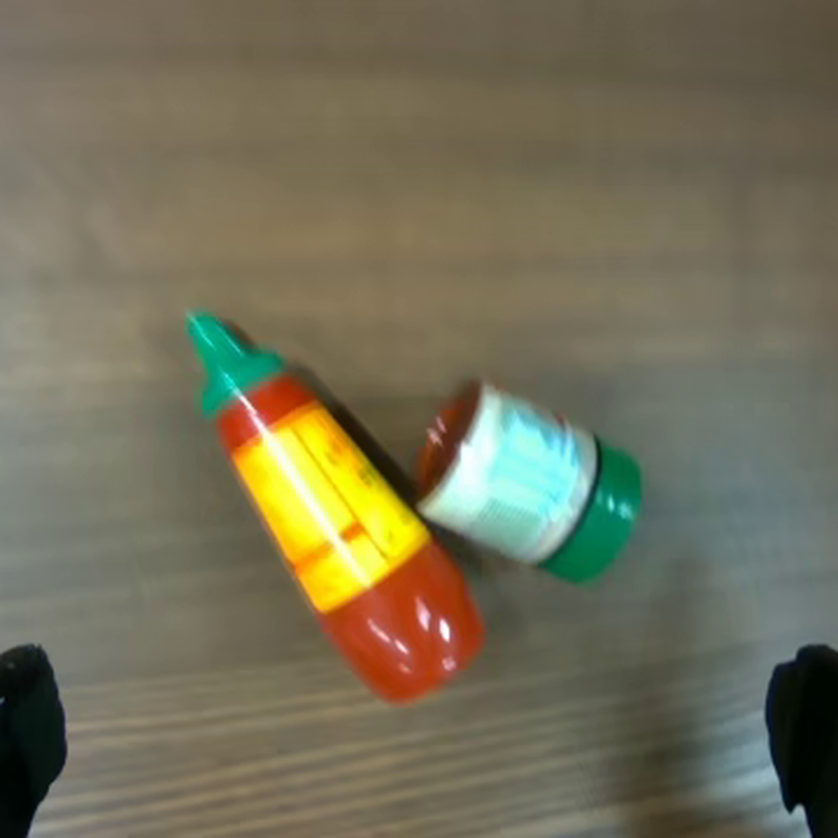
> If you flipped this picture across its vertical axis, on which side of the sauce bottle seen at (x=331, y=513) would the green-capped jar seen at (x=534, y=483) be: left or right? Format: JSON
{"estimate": "left"}
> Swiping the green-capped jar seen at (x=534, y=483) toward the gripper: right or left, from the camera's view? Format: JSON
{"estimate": "left"}
